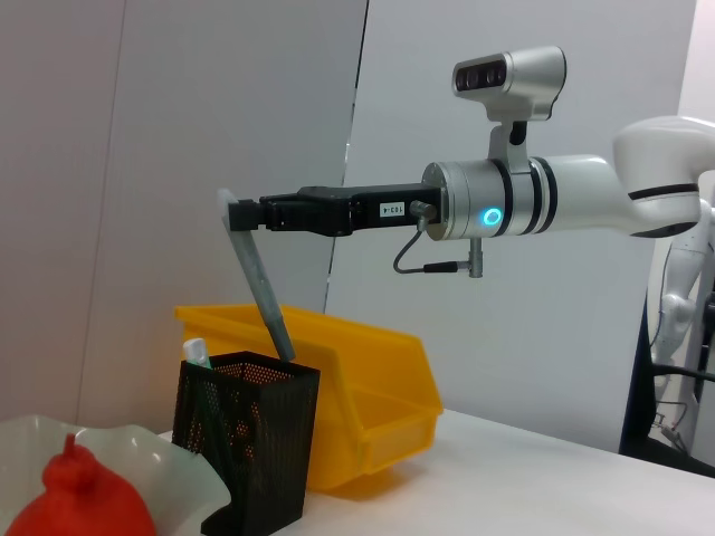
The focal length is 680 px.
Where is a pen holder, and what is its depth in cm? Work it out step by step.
Pixel: (248, 441)
Edges: (172, 437), (310, 453)
Apparent span = sqrt((310 - 172)^2 + (453 - 437)^2) = 139 px
True span ≈ 9.6 cm
Distance from the camera = focal length * true span / apparent span = 680 * 9.6 / 139 = 47.0 cm
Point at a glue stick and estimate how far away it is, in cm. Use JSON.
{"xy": [198, 353], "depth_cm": 46.6}
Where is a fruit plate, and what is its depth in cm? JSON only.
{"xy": [184, 484], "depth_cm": 41.9}
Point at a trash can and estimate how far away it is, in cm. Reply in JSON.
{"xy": [369, 385], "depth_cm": 65.2}
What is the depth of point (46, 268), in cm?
53.9
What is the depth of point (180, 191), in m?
0.653
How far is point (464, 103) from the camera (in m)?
0.862
